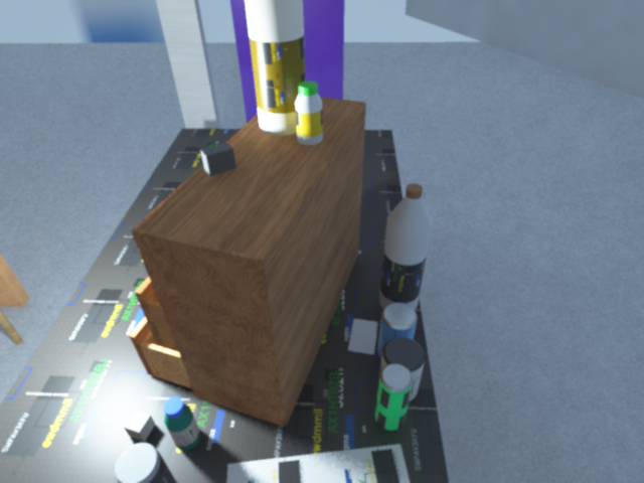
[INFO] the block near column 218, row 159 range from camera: 65.9 cm
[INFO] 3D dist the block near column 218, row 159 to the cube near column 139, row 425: 48.1 cm
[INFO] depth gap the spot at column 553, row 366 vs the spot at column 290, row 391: 83.4 cm
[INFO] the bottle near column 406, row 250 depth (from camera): 85.0 cm
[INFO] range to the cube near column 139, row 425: 75.5 cm
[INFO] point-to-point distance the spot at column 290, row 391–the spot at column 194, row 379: 17.6 cm
